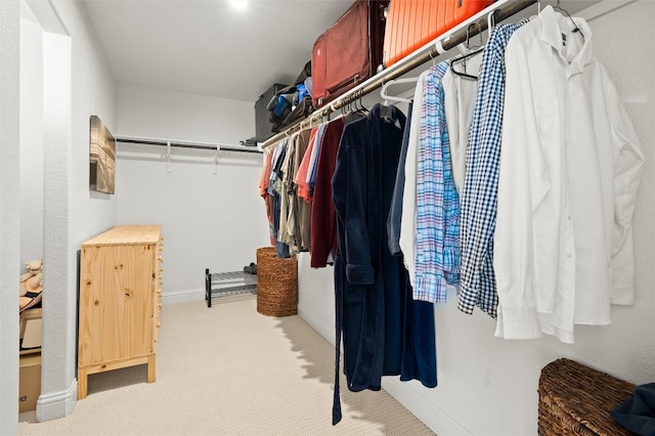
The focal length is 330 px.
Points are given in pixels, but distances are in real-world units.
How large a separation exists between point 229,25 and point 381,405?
2.65 meters

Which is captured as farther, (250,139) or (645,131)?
(250,139)

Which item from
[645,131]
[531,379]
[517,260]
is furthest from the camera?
[531,379]

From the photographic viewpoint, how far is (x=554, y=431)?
0.89 meters

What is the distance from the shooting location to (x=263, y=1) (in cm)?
205

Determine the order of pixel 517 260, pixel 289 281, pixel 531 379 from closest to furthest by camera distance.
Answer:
pixel 517 260 → pixel 531 379 → pixel 289 281

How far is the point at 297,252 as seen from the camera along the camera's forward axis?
2.07 m

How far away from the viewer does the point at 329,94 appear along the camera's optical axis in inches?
78.8

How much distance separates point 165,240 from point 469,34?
140 inches

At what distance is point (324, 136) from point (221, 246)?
2736 mm

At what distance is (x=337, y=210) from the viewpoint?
1330 mm

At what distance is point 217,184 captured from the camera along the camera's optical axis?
392 cm

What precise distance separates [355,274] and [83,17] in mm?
2358

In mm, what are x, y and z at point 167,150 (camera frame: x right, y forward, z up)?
(-1768, 3648, 740)

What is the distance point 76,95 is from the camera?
6.20ft

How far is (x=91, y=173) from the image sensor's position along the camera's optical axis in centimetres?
224

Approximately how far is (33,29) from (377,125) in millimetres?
2295

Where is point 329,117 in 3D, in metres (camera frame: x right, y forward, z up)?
(0.01, 2.12, 0.65)

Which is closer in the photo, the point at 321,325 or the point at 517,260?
the point at 517,260

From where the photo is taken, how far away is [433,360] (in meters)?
1.33

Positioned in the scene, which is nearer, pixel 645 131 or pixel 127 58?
pixel 645 131

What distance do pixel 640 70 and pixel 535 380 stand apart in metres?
1.06

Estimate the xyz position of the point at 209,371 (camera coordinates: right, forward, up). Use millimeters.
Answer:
(-800, 2236, -1036)
